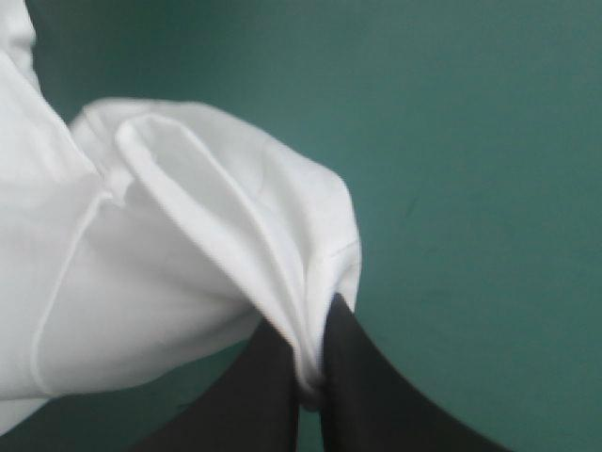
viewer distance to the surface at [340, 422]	7.1 cm
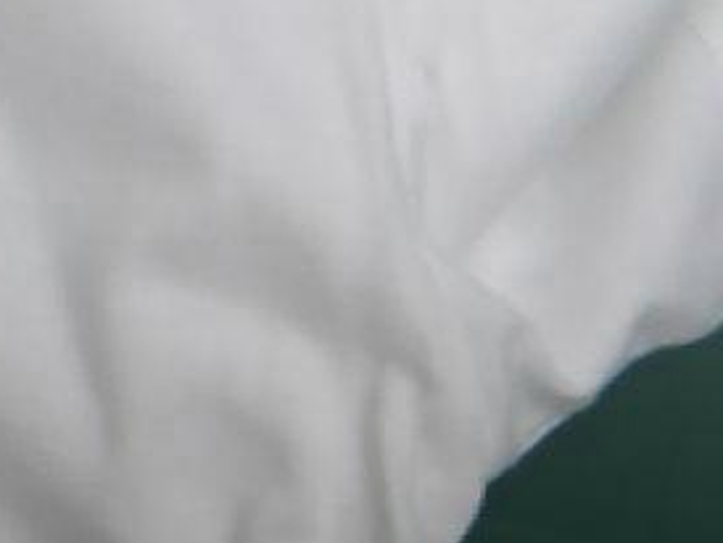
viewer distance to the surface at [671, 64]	16.5 cm
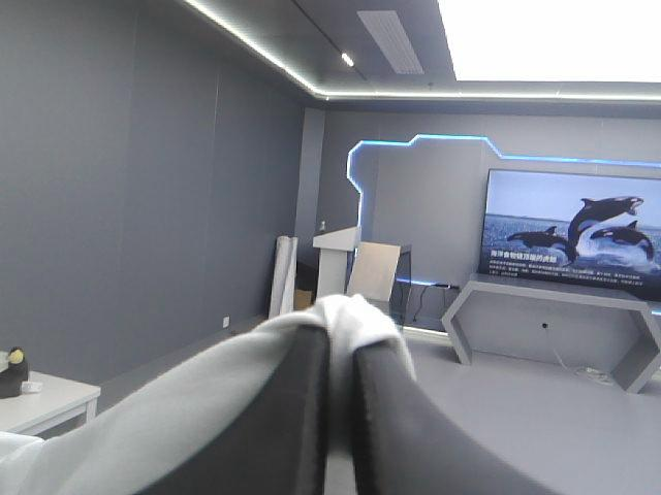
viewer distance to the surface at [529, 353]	487.8 cm
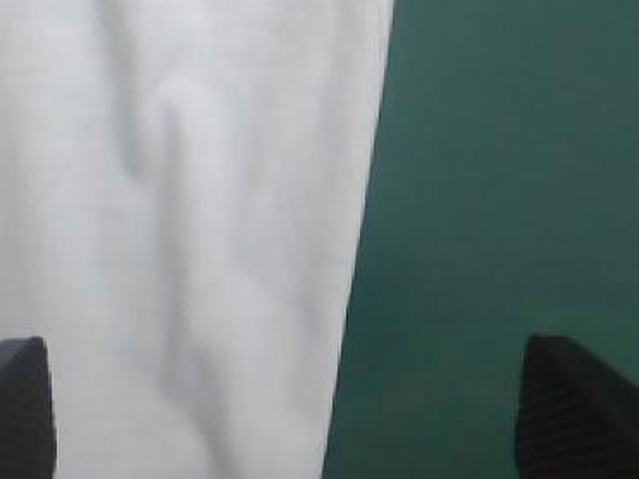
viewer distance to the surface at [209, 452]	24.6 cm
